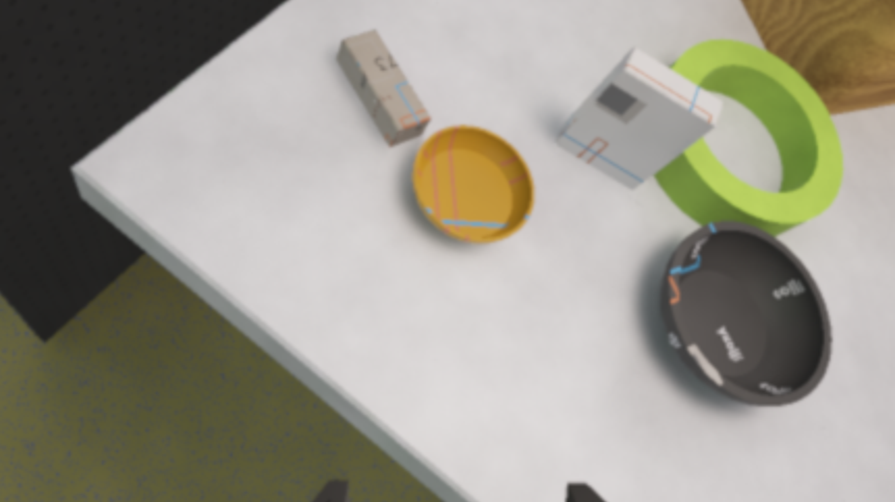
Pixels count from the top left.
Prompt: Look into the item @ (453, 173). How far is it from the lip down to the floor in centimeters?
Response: 1.1

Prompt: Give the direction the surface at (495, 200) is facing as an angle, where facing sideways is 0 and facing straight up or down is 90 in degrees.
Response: 90

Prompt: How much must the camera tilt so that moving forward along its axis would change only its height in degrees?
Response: 30

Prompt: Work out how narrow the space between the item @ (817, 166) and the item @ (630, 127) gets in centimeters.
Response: 0.7

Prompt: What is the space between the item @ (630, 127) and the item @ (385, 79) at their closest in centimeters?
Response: 7.0

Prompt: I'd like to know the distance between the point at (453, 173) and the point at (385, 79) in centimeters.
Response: 5.2

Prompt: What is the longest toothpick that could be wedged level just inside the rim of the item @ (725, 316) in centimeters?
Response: 7.9

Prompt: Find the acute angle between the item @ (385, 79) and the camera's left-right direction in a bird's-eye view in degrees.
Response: 57

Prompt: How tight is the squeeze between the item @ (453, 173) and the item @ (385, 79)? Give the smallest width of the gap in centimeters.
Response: 0.6

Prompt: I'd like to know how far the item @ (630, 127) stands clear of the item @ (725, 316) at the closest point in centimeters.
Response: 3.3

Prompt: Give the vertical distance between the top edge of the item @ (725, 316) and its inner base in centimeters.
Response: 2.1

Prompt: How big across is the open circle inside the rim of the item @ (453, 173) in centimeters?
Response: 5.4

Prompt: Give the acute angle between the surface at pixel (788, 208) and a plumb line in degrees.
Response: 90

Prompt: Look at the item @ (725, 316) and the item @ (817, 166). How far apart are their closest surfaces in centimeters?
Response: 0.5

